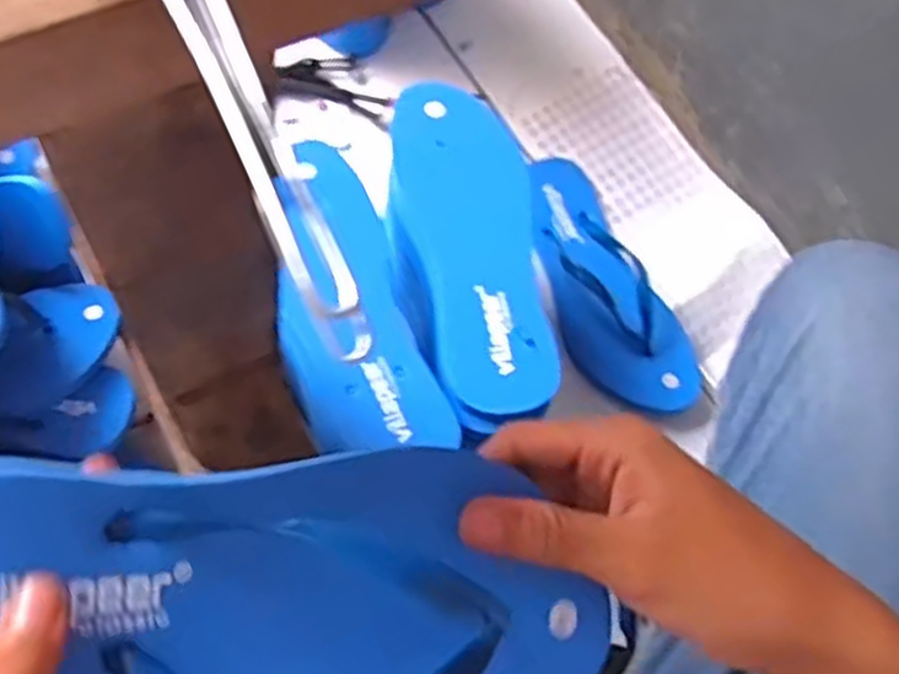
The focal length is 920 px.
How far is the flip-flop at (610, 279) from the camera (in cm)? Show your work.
Edges: (530, 163), (689, 410)
Real size ≈ 24.8 cm
Size in the image = √((689 - 530)² + (410 - 163)²) = 294 px
Distance = focal length × real size / size in the image = 920 × 24.8 / 294 = 77.6 cm
